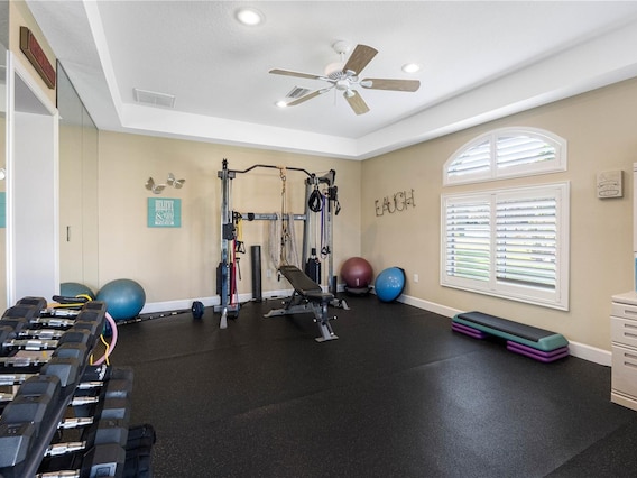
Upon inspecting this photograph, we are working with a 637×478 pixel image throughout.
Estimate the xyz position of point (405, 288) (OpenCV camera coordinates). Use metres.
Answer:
(1.47, 0.84, 5.52)

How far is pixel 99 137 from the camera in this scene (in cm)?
468

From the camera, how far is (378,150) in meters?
5.70

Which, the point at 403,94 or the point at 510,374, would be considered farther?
the point at 403,94

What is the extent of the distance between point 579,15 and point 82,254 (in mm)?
5216

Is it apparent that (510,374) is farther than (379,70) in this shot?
No

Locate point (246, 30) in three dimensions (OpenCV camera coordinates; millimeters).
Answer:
(-597, -1733, 2776)

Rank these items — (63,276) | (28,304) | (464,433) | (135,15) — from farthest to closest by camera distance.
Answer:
1. (63,276)
2. (135,15)
3. (464,433)
4. (28,304)

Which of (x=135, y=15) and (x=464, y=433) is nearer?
(x=464, y=433)

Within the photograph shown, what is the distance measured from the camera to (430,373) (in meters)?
2.92

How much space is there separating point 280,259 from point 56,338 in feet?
13.9

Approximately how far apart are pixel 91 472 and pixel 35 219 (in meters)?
2.19

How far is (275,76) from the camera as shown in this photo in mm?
3606

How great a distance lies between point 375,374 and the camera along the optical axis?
2922mm

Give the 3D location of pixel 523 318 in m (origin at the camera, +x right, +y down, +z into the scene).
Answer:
(2.36, 0.91, 3.73)

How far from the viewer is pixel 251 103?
14.5 feet

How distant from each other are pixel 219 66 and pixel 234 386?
3059mm

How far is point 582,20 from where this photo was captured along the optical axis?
2554 millimetres

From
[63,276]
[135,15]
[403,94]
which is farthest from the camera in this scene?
[403,94]

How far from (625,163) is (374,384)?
297cm

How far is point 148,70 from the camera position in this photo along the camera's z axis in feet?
11.5

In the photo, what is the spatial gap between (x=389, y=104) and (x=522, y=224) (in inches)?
87.7

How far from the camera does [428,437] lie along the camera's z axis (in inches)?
80.4
